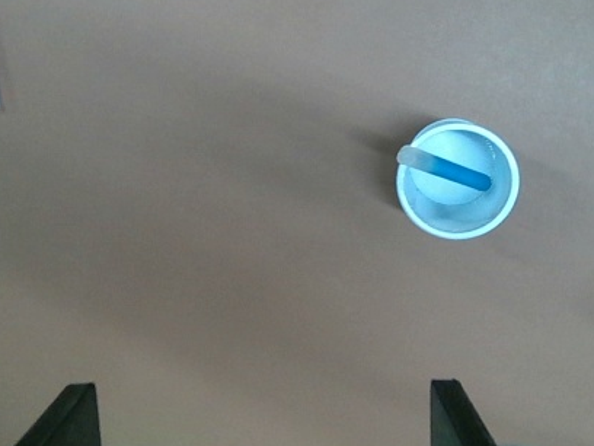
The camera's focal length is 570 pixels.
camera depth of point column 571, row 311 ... 52cm.
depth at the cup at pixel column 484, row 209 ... 46cm.
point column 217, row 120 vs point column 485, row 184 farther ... Point column 217, row 120.
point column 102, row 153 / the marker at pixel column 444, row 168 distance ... 36cm.
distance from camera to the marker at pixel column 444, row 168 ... 45cm.
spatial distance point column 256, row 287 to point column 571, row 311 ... 30cm.
